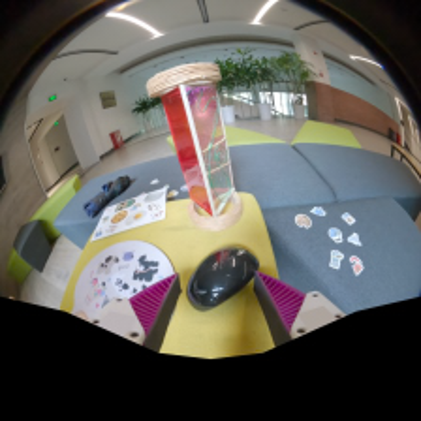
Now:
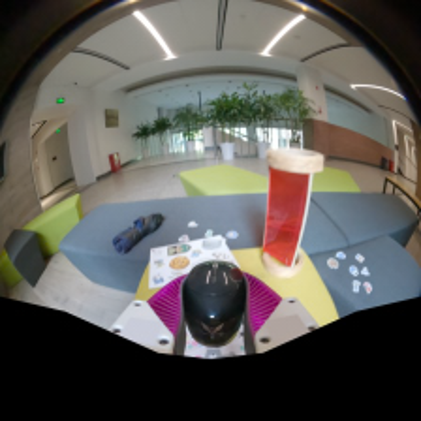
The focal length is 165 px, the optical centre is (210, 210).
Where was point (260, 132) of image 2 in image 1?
[263, 95]
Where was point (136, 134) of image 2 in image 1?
[136, 109]
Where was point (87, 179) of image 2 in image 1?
[91, 160]
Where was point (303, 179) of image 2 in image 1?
[178, 94]
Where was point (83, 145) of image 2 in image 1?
[83, 130]
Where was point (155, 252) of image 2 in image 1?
[107, 210]
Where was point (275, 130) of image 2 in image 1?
[277, 93]
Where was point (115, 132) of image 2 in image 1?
[114, 111]
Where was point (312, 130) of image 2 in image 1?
[315, 92]
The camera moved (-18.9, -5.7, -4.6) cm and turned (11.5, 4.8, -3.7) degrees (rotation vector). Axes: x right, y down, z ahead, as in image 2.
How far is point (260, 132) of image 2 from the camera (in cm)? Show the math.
Same point in image 1: (263, 95)
Lens distortion: too large to triangulate
Estimated depth: about 399.4 cm
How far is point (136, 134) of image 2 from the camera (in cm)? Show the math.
Same point in image 1: (136, 109)
Lens distortion: too large to triangulate
Estimated depth: about 545.9 cm
